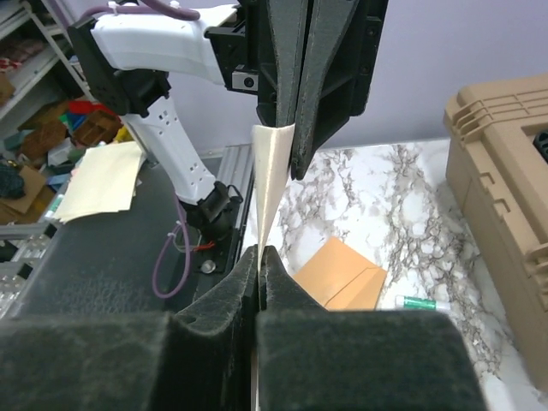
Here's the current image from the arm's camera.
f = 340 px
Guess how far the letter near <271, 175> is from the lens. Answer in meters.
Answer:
around 0.120 meters
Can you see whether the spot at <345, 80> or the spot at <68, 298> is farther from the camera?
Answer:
the spot at <68, 298>
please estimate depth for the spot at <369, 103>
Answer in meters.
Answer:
around 0.777 meters
